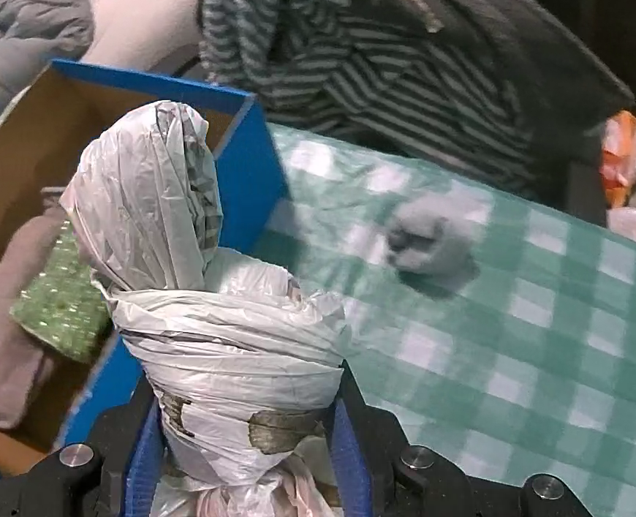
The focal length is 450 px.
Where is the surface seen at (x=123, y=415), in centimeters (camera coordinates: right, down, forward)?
(-4.0, 3.4, 8.5)

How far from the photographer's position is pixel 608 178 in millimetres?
750

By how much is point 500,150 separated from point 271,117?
0.31 metres

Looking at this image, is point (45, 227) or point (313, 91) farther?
point (313, 91)

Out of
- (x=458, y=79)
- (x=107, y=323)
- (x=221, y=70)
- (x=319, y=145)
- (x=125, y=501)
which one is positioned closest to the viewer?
(x=125, y=501)

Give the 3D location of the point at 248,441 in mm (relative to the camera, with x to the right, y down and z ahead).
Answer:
(-15, 41, 95)

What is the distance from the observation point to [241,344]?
9.4cm

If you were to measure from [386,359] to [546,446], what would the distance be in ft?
0.46

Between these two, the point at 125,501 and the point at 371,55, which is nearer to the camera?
the point at 125,501

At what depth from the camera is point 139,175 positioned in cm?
8.9

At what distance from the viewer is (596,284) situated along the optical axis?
31.2 centimetres

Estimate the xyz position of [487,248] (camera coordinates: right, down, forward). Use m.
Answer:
(0.132, -0.008, 0.334)

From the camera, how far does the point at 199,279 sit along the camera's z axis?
0.10 m

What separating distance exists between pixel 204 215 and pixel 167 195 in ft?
0.04

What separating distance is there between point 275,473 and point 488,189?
0.32 meters

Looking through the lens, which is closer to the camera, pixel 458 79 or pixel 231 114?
pixel 231 114

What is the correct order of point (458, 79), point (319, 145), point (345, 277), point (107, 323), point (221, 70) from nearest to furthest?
point (107, 323) < point (345, 277) < point (319, 145) < point (458, 79) < point (221, 70)

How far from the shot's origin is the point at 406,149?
1.878ft

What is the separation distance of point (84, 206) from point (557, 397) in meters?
0.32

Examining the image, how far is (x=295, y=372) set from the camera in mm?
97

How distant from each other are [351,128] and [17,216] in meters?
0.43

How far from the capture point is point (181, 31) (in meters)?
0.95

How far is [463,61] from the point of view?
1.565 feet
